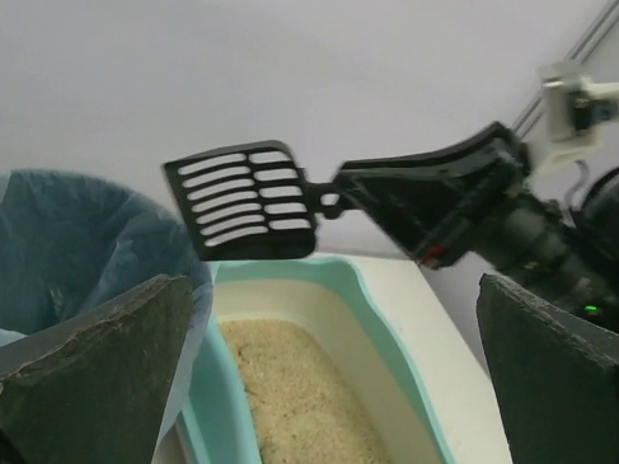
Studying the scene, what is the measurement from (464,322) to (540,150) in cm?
84.7

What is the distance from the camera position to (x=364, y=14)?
2.456 feet

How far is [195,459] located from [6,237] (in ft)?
0.951

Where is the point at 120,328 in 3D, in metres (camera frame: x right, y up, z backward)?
(-0.039, -0.020, -0.105)

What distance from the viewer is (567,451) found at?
0.297ft

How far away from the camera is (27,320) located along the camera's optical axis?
52.3 cm

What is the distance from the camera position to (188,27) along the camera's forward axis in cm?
67.6

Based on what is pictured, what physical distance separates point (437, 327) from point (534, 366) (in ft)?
3.237

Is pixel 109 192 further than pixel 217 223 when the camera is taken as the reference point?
Yes

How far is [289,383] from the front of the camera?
2.431 ft

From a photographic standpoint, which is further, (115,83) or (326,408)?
(326,408)

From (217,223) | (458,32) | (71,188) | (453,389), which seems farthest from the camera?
(453,389)

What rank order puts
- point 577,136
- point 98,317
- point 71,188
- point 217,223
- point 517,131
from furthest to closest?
point 517,131 > point 71,188 > point 217,223 > point 577,136 > point 98,317

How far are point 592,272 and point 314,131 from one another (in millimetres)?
603

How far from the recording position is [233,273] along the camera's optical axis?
0.722m

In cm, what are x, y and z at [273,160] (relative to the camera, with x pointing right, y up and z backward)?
(-2.7, 5.5, -38.2)

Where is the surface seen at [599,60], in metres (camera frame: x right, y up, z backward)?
(0.555, 0.329, -0.918)

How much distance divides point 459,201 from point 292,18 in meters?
0.498

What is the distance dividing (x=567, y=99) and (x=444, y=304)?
92.1 cm

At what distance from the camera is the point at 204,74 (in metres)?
0.730

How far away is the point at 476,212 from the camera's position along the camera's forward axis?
1.069 feet

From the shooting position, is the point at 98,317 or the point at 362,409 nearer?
the point at 98,317

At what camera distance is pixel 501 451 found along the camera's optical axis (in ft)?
2.807
